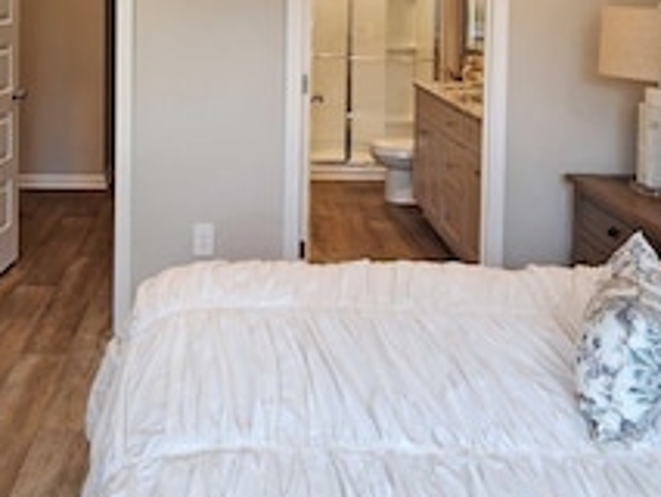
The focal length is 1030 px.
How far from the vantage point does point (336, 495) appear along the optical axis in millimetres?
1568

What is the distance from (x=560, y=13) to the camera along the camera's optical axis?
4.31 metres

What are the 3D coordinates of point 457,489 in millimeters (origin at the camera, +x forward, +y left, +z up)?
(1611, -181, -350)

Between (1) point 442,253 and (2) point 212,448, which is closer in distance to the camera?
(2) point 212,448

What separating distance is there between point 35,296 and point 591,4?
2828mm

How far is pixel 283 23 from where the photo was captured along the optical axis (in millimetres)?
4213

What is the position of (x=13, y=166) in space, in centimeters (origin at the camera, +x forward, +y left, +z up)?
(529, 168, 43)

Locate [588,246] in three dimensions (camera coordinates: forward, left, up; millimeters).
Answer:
(4161, -980, 20)

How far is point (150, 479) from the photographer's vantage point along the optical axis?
157 centimetres

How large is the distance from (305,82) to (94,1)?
12.4 ft

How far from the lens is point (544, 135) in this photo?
173 inches

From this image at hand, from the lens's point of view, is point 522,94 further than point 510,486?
Yes

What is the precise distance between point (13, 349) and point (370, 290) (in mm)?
2106

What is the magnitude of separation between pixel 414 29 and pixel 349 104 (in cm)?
80

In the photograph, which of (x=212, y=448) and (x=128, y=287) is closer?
(x=212, y=448)

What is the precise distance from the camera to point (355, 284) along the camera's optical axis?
2604 mm

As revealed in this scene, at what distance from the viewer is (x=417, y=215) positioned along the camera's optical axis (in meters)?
6.99

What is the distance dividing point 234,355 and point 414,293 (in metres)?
0.65

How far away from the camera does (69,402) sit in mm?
3650

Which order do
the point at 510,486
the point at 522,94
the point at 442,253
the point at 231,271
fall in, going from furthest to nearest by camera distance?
the point at 442,253 > the point at 522,94 > the point at 231,271 > the point at 510,486

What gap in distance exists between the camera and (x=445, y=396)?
1.93 meters

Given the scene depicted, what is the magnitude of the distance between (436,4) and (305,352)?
6459 millimetres

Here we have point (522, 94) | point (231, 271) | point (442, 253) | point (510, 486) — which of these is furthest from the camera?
point (442, 253)
